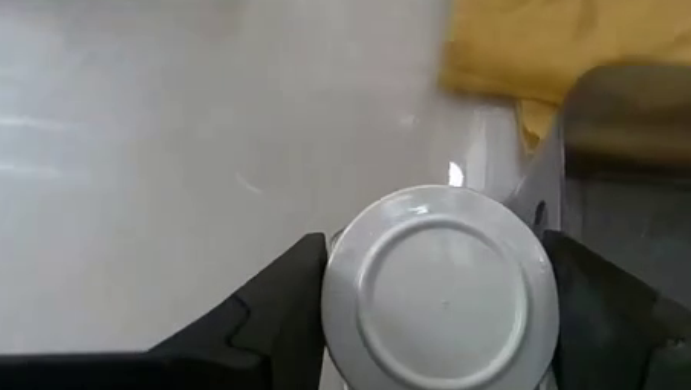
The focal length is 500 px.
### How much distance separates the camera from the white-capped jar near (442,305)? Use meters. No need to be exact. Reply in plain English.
Measured from the camera, the white-capped jar near (442,305) is 0.08 meters away.

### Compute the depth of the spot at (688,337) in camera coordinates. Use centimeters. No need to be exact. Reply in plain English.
The estimated depth of the spot at (688,337) from the camera is 6 centimeters.

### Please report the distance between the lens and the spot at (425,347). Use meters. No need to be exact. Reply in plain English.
In this image, the depth of the spot at (425,347) is roughly 0.08 meters.

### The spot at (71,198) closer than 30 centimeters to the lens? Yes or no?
Yes.

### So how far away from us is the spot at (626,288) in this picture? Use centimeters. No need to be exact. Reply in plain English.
The distance from the camera to the spot at (626,288) is 8 centimeters.

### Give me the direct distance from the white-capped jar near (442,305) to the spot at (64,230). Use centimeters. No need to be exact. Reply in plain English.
The real-world distance between the white-capped jar near (442,305) and the spot at (64,230) is approximately 19 centimeters.

